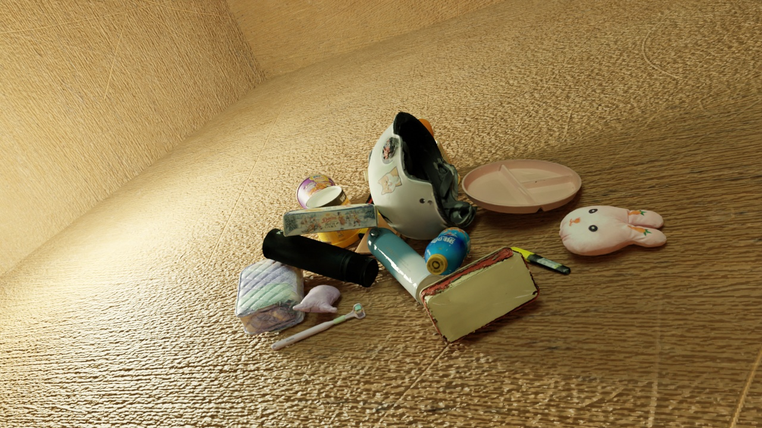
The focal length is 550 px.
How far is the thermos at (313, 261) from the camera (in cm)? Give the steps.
Opposite edges: (263, 240), (377, 274)
True span across the line of sight ≈ 24.5 cm
Span in the image = sqrt((377 - 263)^2 + (274 - 240)^2) = 119 px
Depth = focal length * true span / span in the image = 550 * 24.5 / 119 = 113.2 cm
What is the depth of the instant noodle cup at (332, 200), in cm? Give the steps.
Opposite edges: (323, 188), (345, 247)
True span across the line of sight ≈ 14.6 cm
Span in the image = sqrt((345 - 323)^2 + (247 - 188)^2) = 63 px
Depth = focal length * true span / span in the image = 550 * 14.6 / 63 = 127.5 cm
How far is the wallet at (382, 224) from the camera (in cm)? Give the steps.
Opposite edges: (355, 251), (386, 221)
True span across the line of sight ≈ 9.5 cm
Span in the image = sqrt((386 - 355)^2 + (251 - 221)^2) = 43 px
Depth = focal length * true span / span in the image = 550 * 9.5 / 43 = 121.5 cm
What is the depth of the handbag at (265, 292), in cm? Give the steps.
Opposite edges: (266, 258), (266, 332)
True span across the line of sight ≈ 15.3 cm
Span in the image = 332 - 258 = 74 px
Depth = focal length * true span / span in the image = 550 * 15.3 / 74 = 113.7 cm
